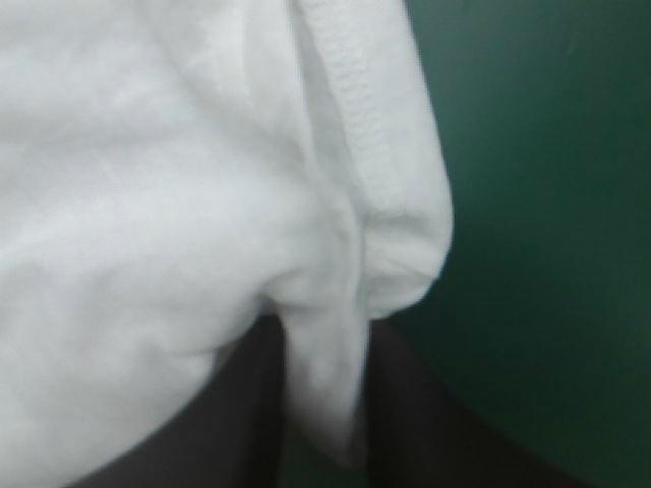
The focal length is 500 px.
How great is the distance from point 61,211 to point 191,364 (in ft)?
0.14

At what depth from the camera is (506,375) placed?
0.399 feet

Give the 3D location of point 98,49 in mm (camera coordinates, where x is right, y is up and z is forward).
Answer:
(-45, 34, 102)

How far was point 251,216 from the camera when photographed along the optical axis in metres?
0.10

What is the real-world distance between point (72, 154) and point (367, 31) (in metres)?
0.07

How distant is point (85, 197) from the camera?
102 mm

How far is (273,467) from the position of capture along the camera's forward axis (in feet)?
0.36

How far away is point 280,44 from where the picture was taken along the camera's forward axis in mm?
99

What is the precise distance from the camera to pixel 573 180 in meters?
0.11

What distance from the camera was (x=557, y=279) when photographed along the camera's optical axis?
114mm

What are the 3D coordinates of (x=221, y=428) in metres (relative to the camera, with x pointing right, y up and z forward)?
(-0.014, -0.030, 0.073)

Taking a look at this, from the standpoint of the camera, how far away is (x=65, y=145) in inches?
4.09

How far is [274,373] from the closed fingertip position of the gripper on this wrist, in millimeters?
20

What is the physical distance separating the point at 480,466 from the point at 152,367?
2.93 inches

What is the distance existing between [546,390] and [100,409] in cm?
10.4

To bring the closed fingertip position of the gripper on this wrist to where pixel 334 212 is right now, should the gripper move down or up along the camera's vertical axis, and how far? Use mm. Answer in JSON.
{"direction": "up", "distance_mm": 33}

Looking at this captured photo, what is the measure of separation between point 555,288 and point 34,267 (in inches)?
4.42

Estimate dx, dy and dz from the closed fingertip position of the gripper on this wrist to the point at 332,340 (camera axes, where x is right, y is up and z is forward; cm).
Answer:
(0.1, 0.5, -1.0)

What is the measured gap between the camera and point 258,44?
100mm

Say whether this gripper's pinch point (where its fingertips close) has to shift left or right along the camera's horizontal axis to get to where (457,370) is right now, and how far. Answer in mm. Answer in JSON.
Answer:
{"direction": "right", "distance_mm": 31}

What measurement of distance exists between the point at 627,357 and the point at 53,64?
5.61 inches

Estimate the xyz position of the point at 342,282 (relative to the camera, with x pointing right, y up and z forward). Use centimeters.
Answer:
(0.4, -1.4, 10.8)
